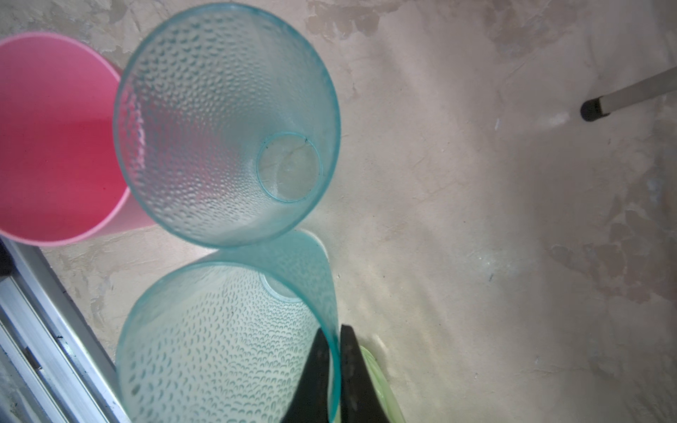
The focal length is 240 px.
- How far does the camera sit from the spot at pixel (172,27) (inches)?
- 3.2 in
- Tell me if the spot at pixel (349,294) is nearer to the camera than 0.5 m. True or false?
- true
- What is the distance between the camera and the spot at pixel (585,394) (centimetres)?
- 20.3 cm
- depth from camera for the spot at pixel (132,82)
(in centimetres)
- 8.4 cm
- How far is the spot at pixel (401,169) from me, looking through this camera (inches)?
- 7.7 in
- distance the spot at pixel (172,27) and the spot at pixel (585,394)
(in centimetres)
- 36.2 cm
